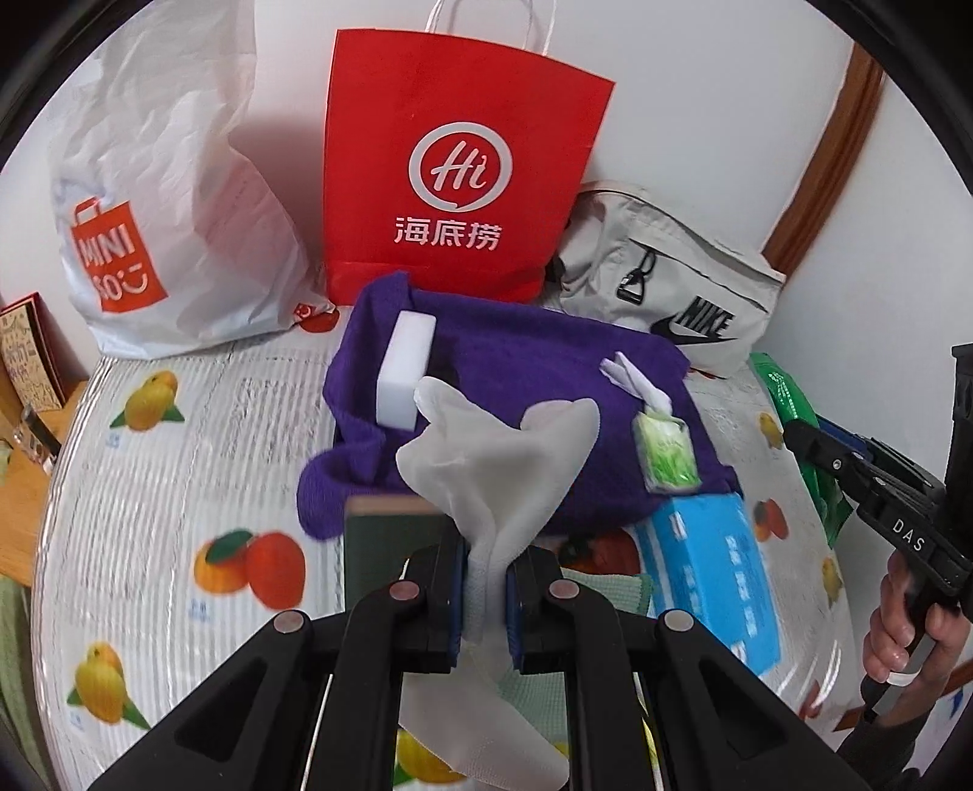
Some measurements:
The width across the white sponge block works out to 31 millimetres.
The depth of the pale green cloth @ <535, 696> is 104 millimetres.
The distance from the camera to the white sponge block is 257 millimetres.
